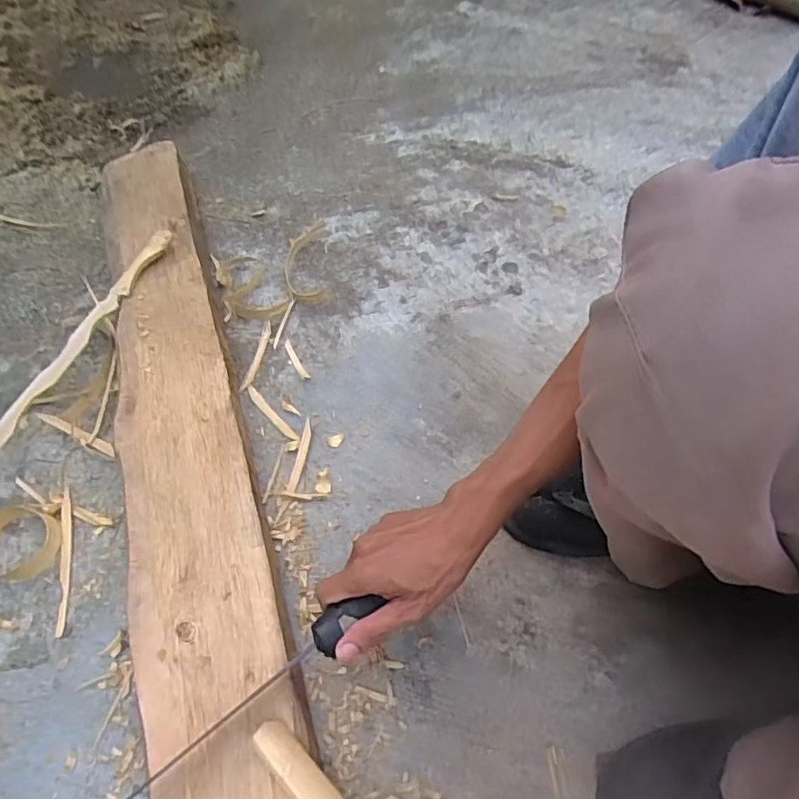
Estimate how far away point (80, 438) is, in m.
0.606
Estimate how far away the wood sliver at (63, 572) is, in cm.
54.6
